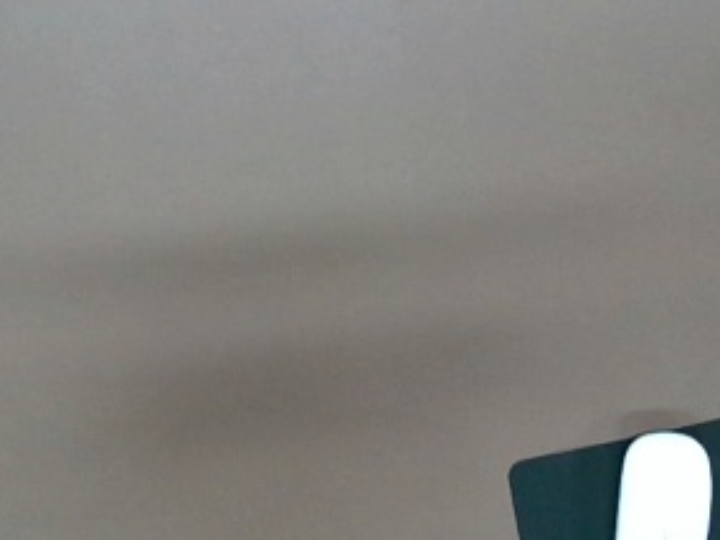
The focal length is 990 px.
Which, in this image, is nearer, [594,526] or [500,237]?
[500,237]

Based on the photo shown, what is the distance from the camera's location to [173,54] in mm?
565

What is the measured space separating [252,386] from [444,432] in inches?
4.97

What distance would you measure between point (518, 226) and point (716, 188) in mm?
124

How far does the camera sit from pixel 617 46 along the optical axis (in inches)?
22.82

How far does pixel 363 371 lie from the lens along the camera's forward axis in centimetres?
62.2

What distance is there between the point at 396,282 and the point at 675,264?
17.4 cm

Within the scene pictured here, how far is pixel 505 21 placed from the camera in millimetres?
572

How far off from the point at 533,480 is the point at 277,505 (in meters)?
0.17

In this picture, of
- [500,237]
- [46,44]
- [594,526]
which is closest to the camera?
[46,44]

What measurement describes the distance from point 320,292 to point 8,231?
19.2cm

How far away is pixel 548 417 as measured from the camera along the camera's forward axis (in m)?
0.64

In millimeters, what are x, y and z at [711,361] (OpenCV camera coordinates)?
(223, 57, 634)

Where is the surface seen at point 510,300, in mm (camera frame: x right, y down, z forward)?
(93, 18, 616)

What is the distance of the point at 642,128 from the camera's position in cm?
59.3

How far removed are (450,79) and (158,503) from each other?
325 millimetres

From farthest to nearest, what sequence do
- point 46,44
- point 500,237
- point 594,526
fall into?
point 594,526 → point 500,237 → point 46,44

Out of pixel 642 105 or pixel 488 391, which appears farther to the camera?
pixel 488 391

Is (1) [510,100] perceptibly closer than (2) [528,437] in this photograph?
Yes

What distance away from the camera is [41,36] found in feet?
1.83

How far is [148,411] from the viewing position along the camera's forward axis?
621 mm

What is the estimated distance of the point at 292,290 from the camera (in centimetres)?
60.6

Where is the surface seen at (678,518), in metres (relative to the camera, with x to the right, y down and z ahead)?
(0.204, 0.159, 0.644)
